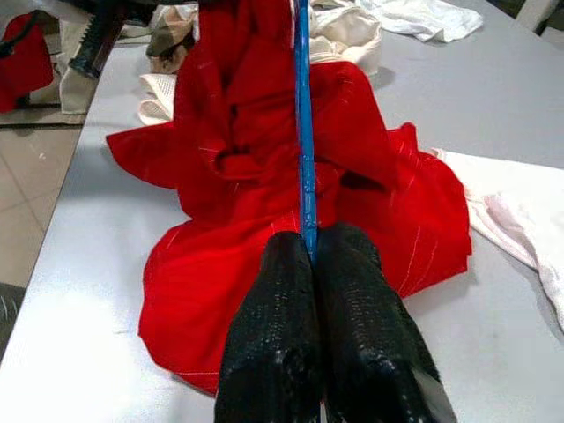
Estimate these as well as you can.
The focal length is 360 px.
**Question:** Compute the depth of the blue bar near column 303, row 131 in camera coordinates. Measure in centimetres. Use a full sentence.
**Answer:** Looking through the camera, the blue bar near column 303, row 131 is about 11 cm away.

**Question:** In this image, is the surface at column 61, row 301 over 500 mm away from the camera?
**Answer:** no

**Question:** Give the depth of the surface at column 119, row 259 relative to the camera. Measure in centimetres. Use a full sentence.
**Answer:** In camera coordinates, the surface at column 119, row 259 has a depth of 26 cm.

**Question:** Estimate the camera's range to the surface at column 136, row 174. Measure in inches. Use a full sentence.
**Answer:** Looking through the camera, the surface at column 136, row 174 is about 12 in away.

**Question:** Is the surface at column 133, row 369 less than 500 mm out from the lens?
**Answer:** yes

